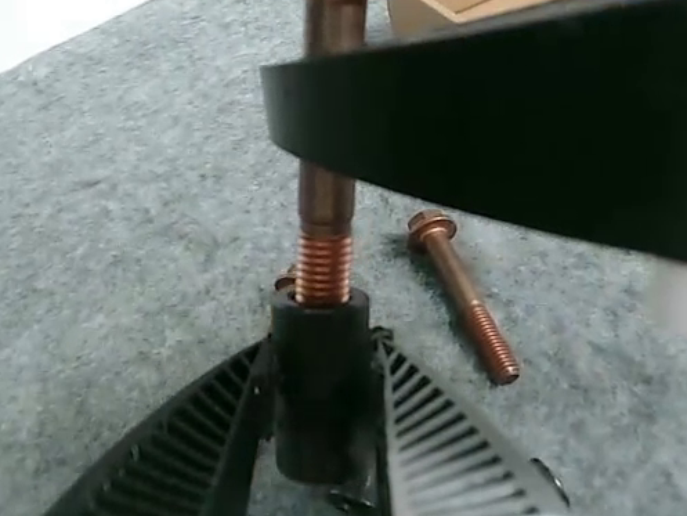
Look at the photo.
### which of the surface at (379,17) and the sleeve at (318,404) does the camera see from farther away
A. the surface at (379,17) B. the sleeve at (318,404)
A

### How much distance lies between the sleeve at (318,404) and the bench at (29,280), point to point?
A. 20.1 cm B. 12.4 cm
A

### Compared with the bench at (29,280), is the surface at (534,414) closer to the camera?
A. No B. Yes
B

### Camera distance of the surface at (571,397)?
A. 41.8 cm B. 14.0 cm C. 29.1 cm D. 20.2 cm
D

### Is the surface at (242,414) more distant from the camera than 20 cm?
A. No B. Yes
A

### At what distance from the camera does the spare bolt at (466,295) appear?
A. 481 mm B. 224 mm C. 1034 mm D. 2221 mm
B

